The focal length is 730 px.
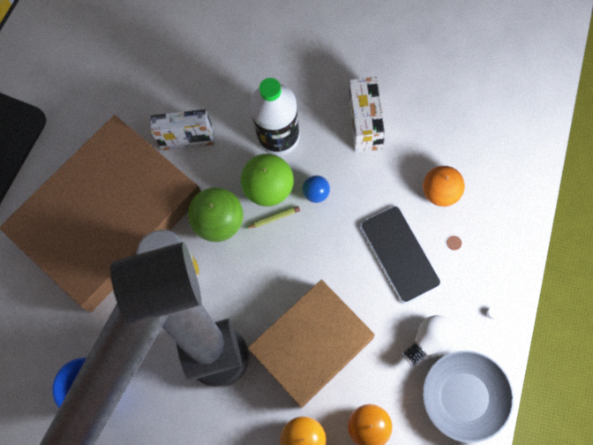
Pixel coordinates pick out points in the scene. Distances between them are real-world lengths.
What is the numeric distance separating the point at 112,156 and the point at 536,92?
2.218ft

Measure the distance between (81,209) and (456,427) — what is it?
0.628 m

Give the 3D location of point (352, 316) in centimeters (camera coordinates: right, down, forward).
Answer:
(7.9, 13.2, 101.9)

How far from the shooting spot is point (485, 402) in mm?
1019

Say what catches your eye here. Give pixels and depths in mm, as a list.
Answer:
- phone (401, 254): 1083 mm
- box (311, 343): 1010 mm
- bottle (274, 116): 1032 mm

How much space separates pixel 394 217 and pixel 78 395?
0.552 m

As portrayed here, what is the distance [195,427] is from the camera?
103.2 cm

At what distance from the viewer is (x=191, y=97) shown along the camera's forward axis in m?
1.187

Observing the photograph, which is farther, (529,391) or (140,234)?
(529,391)

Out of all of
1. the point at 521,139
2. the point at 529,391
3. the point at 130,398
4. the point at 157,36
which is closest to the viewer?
the point at 130,398

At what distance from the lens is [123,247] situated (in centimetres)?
106.8

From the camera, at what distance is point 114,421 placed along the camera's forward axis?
1040 millimetres

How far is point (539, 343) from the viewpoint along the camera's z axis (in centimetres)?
184.7

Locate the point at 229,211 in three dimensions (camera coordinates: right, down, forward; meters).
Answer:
(-0.097, -0.016, 1.053)

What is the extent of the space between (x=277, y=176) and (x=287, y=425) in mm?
352

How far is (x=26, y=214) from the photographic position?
1090mm

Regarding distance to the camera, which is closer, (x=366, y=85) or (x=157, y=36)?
(x=366, y=85)

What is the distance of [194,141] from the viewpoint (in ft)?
3.741
